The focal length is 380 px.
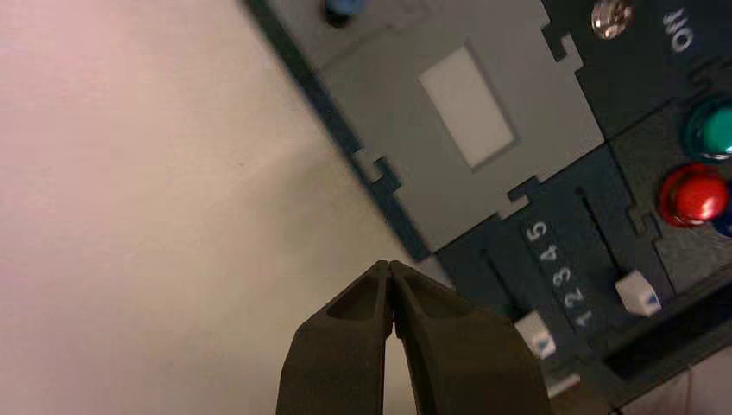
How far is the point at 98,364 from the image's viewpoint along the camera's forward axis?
0.922ft

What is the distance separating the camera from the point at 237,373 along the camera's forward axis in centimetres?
29.1

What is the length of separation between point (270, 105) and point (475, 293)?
172mm

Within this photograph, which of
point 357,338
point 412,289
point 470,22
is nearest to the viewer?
point 357,338

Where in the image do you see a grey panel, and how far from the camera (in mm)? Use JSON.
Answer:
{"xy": [414, 147], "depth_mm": 177}

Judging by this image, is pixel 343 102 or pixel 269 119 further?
pixel 269 119

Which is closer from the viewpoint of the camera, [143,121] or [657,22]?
[657,22]

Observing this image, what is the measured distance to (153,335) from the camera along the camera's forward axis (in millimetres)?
278

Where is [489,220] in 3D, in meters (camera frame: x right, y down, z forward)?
(0.063, 0.006, 0.189)

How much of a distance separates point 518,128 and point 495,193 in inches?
1.29

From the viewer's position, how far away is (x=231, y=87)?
242 millimetres

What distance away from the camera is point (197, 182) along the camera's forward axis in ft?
0.834

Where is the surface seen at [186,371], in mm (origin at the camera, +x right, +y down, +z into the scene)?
(-138, 126, 287)

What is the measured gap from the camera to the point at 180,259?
0.266 m

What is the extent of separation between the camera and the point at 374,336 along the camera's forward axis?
0.265 ft

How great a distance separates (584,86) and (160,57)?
0.245 metres

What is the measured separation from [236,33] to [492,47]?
0.520ft

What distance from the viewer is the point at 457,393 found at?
0.071 m
